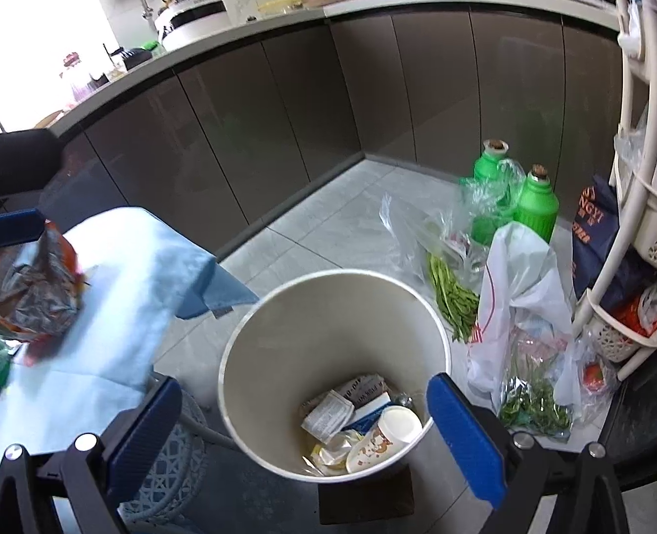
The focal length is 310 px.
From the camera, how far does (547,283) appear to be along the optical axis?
0.527 meters

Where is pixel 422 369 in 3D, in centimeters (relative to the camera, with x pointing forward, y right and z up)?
(29.2, 9.8, -10.4)

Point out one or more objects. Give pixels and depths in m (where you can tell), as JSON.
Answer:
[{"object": "cream trash bin", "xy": [246, 358], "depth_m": 0.279}, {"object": "crumpled foil snack bag", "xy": [33, 293]}, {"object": "paper cup", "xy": [384, 439], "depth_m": 0.289}, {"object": "white bag", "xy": [523, 278], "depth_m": 0.579}, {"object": "blue tablecloth", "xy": [132, 278], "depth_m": 0.212}]

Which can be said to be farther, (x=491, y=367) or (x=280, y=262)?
(x=280, y=262)

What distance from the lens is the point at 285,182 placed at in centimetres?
122.2

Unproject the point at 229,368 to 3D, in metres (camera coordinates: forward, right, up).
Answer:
(0.251, -0.088, -0.090)

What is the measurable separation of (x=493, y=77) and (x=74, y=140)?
128.2cm

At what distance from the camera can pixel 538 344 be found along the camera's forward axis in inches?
23.60

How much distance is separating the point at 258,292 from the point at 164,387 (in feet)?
3.015

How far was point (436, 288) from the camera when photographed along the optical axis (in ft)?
2.687

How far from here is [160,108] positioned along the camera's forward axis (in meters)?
0.749

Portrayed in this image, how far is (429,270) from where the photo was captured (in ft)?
2.796

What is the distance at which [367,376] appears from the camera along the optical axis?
41.6cm

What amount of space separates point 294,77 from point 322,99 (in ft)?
0.569

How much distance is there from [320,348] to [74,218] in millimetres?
861

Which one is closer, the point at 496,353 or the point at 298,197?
the point at 496,353

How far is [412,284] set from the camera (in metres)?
0.876
